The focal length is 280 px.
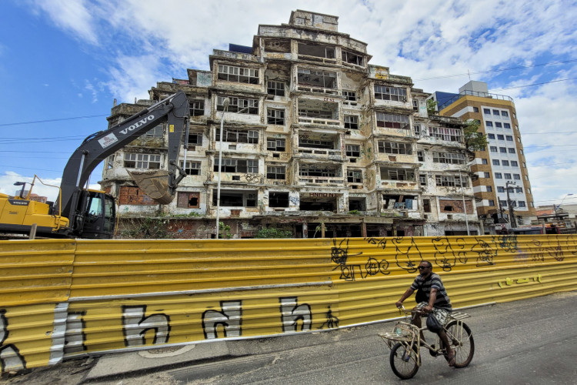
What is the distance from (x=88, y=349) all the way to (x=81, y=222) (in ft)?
22.9

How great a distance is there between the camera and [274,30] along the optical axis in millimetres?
27984

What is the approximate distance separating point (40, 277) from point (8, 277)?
41cm

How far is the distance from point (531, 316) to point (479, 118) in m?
57.0

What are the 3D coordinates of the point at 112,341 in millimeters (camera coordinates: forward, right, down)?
(4980, -3103, 2628)

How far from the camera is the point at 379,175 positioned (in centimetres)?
2858

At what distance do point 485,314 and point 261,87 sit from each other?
81.1 feet

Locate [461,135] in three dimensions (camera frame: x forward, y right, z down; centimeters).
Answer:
(3450, 2122, -691)

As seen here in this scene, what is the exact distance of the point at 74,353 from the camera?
189 inches

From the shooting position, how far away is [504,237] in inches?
352

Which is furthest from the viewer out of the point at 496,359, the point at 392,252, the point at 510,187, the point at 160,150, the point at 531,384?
the point at 510,187

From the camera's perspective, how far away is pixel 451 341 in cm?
478

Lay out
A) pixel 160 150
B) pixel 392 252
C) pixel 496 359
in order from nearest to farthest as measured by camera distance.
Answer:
1. pixel 496 359
2. pixel 392 252
3. pixel 160 150

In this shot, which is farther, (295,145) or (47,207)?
(295,145)

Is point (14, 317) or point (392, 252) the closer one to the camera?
point (14, 317)

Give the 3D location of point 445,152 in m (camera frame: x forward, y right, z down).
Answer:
(33.72, 18.71, -4.83)

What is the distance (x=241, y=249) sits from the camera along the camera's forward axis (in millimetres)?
5863

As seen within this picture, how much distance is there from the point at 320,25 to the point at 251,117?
12766 mm

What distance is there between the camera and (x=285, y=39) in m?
28.2

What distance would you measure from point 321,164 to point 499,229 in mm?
28011

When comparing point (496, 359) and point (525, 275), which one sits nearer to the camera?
point (496, 359)

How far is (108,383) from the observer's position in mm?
4230

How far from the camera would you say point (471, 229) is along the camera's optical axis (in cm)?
3244
